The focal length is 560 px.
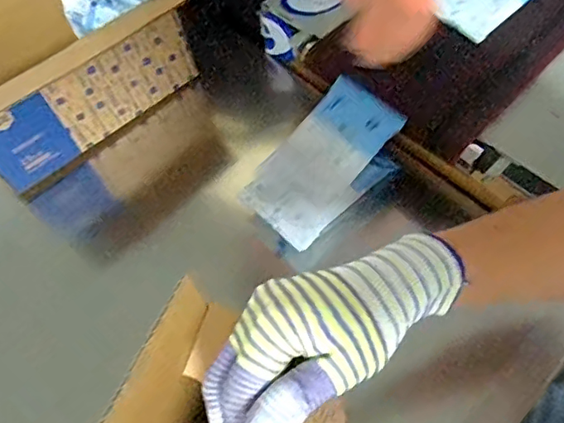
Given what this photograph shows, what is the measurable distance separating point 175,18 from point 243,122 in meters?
0.24

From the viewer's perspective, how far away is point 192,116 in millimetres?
751

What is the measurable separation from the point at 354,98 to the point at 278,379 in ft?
1.16

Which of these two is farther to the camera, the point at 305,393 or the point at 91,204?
the point at 91,204

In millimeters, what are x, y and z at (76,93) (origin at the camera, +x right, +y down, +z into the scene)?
(-206, -121, 589)

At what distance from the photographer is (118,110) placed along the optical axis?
63.8 centimetres

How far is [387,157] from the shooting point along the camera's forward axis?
1.944ft

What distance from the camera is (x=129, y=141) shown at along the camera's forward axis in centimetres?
69.3

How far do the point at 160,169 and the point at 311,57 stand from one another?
29.6 cm

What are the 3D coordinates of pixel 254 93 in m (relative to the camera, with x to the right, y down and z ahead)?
(-0.037, -0.169, 0.801)

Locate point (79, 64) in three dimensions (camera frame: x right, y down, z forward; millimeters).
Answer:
(-199, -146, 575)

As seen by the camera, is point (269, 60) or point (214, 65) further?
point (214, 65)

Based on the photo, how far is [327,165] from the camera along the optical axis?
0.54 metres

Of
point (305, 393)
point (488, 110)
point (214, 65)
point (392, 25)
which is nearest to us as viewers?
point (305, 393)

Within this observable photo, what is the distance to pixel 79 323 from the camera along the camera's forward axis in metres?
1.12

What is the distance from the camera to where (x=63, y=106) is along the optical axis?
1.935ft

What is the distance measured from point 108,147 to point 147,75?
0.327 feet

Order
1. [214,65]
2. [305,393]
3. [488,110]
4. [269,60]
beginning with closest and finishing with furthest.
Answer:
[305,393]
[488,110]
[269,60]
[214,65]

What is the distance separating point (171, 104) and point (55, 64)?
0.16m

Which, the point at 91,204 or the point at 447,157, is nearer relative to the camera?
the point at 447,157

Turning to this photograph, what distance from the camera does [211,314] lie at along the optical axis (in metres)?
0.98

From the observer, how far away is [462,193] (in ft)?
1.90

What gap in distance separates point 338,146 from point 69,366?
2.622ft
